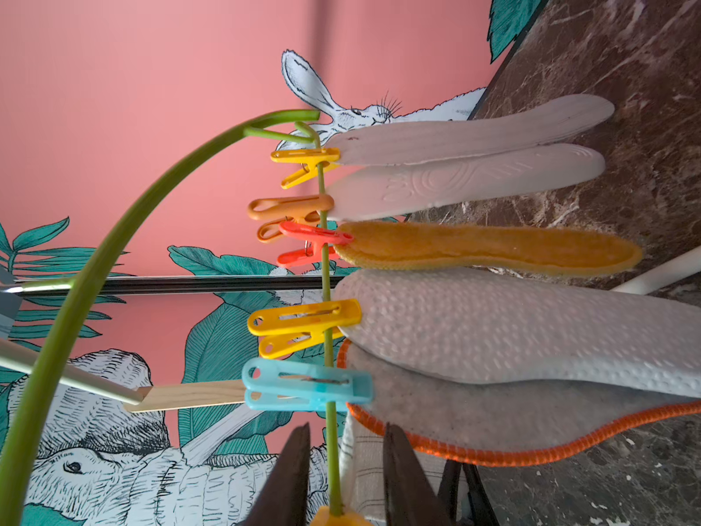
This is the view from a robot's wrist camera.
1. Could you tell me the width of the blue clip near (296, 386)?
2.0 centimetres.
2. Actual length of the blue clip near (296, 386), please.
5.5 centimetres.
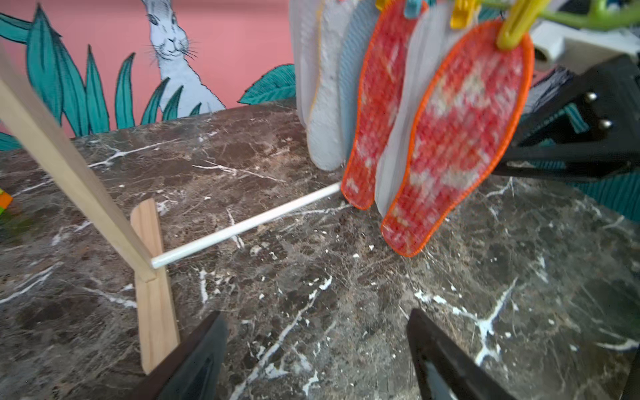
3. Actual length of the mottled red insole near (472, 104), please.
21.4 centimetres.
